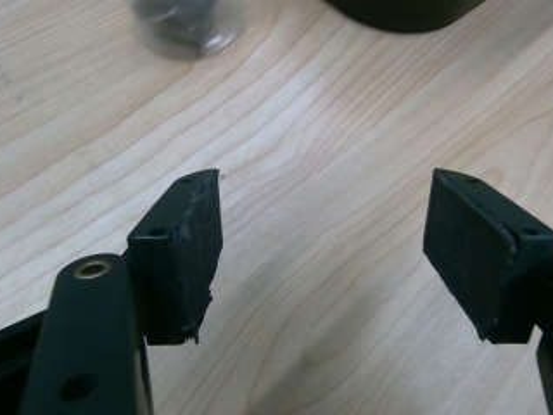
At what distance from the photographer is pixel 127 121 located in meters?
0.150

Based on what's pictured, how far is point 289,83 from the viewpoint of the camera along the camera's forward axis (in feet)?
0.527

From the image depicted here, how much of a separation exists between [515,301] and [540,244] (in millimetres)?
13

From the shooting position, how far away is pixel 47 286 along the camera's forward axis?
0.400 feet

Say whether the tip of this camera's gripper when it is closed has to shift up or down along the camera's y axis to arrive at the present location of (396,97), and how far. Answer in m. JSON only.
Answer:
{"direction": "up", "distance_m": 0.043}

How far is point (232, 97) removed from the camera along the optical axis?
15.7 centimetres

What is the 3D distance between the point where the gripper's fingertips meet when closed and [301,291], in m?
0.035

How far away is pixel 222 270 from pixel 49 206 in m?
0.065

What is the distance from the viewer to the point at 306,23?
0.178m

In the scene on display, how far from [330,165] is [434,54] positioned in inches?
3.21

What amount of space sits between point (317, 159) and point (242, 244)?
4.4 cm

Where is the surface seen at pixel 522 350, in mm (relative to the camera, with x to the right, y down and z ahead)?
(78, 45, 114)

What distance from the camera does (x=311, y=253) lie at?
12.8 cm

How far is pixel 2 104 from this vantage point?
15.3cm

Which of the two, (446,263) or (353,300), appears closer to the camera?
(446,263)

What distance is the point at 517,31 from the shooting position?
17.9cm

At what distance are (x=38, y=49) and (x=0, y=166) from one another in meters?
0.059

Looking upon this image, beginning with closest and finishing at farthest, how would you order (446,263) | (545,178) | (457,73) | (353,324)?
(446,263) → (353,324) → (545,178) → (457,73)

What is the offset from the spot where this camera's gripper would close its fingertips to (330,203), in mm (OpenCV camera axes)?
(9, 3, 29)

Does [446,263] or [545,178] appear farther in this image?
[545,178]

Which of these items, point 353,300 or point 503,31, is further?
point 503,31

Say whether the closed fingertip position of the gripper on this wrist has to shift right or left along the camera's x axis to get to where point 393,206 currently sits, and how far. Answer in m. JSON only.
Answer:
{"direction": "right", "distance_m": 0.032}

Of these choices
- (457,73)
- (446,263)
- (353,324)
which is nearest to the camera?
(446,263)

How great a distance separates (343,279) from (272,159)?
0.052 metres

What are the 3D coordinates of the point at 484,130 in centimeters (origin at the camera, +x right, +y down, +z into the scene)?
(8.8, -3.2, 15.2)

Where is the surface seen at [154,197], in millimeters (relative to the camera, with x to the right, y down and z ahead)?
(-43, -3, 136)

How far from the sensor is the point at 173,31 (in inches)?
6.71
